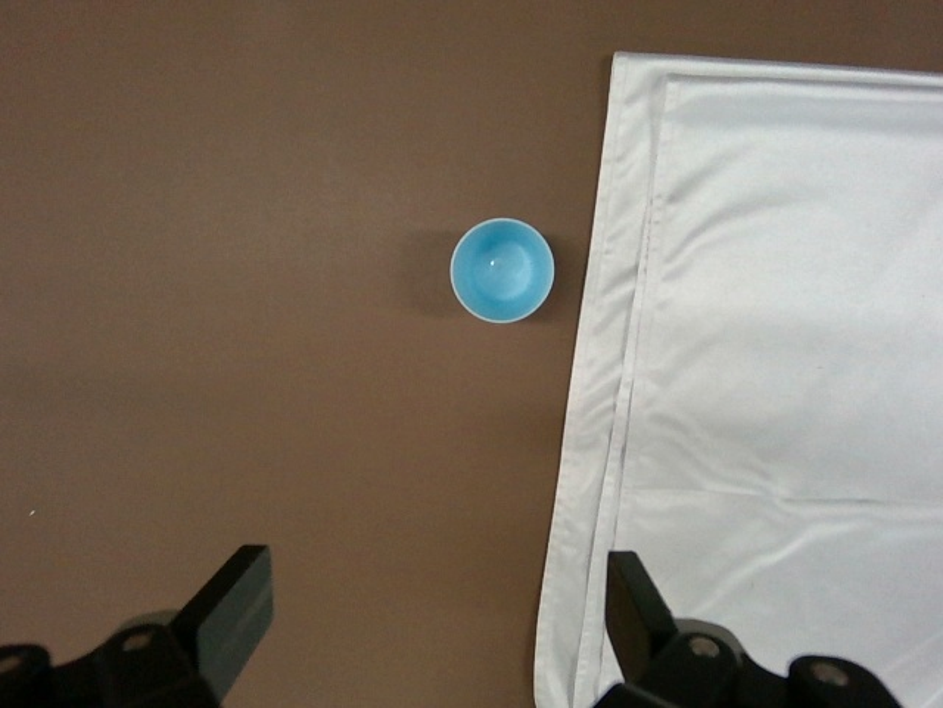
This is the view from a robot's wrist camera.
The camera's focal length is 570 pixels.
Across the image, toward the cup, which way does the cloth at [783, 385] need to go? Left or right?
left
Which direction on screen, down or up, brings the cloth at [783, 385] to the cup?
up
